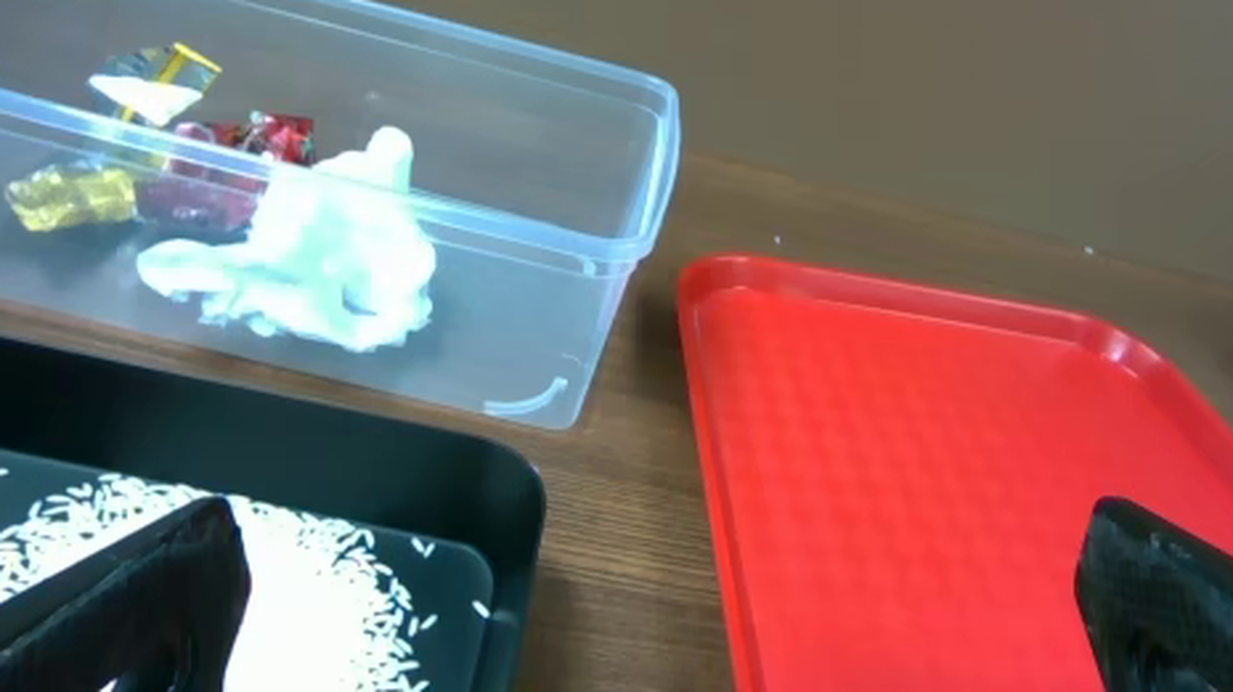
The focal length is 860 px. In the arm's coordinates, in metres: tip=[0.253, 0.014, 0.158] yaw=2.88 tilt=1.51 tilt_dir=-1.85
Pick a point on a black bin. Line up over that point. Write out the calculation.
Black bin: pixel (460, 475)
Where the gripper would land: below the picture
Error right in the picture ~ -0.033 m
Error up in the picture ~ 0.138 m
Picture right, in the arm's axes = (cos(yaw), sin(yaw)) = (cos(2.88), sin(2.88)) = (-0.966, 0.259)
Picture up, in the arm's axes = (-sin(yaw), cos(yaw)) = (-0.259, -0.966)
Move = error right * picture right + error up * picture up = -0.033 * (-0.966, 0.259) + 0.138 * (-0.259, -0.966) = (-0.004, -0.142) m
Target = tip + move = (0.253, 0.014) + (-0.004, -0.142) = (0.249, -0.128) m
Length of the move = sqrt((-0.004)**2 + (-0.142)**2) = 0.142 m
Already lined up (within 0.02 m)? 0.142 >= 0.02, so no
